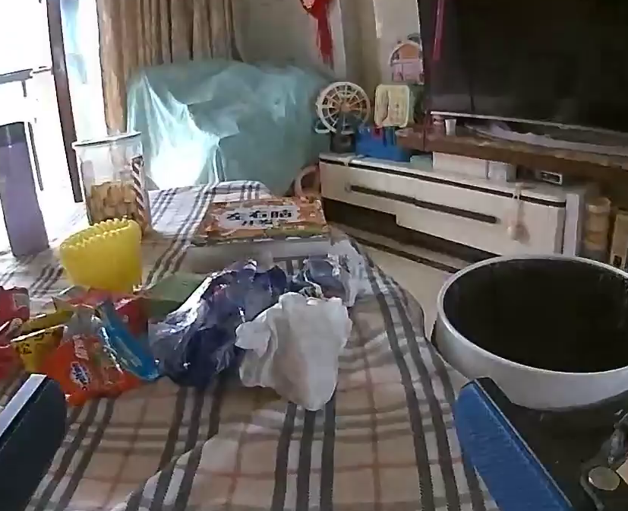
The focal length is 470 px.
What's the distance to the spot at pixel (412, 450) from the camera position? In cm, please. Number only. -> 24.5
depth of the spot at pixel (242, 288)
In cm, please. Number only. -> 31.5
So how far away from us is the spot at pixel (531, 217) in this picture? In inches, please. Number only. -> 55.0
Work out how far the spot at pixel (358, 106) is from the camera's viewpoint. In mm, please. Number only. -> 2069
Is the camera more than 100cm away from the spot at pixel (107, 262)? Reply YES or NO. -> NO
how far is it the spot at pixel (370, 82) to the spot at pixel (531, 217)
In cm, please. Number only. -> 117.5
